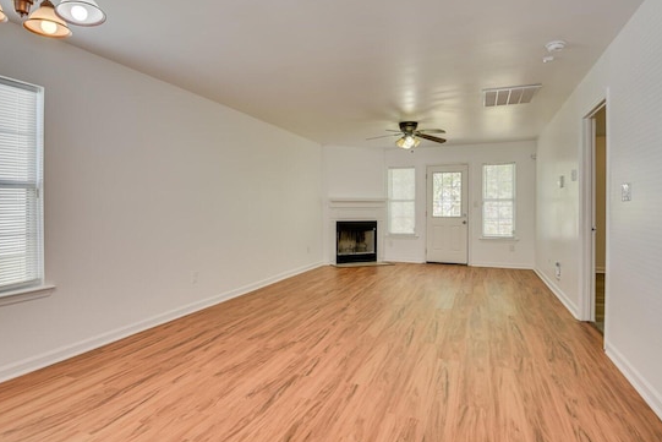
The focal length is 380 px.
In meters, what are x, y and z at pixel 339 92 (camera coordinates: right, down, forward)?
(0.09, -1.43, 4.20)

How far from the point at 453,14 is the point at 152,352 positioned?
3.43 metres

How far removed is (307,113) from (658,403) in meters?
4.39

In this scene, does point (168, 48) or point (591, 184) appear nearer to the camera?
point (168, 48)

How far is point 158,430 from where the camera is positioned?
2.08 m

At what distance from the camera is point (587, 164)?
3.95 metres

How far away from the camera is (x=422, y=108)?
16.0ft

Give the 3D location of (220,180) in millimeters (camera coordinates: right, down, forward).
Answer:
(-1390, -513, 4744)

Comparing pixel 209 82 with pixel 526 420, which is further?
pixel 209 82

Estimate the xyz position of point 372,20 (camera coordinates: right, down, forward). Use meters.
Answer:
(0.28, -1.38, 2.58)

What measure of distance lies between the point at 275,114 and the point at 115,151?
236 cm

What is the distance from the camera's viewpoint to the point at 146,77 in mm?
3650

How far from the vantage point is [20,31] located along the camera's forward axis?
2.65 meters

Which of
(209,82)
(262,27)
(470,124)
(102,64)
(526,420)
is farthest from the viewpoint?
(470,124)

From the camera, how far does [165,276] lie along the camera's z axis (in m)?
3.95

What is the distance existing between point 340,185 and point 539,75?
467 cm

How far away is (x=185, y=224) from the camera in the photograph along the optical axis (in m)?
4.19

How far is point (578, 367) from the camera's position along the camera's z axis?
2.93 meters

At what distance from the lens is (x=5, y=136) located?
2597mm

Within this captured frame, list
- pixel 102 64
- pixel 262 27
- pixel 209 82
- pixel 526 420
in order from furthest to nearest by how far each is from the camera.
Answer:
pixel 209 82 → pixel 102 64 → pixel 262 27 → pixel 526 420

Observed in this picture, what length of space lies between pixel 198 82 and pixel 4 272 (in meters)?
2.38

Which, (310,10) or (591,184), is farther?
(591,184)

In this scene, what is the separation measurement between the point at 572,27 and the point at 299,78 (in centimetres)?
228
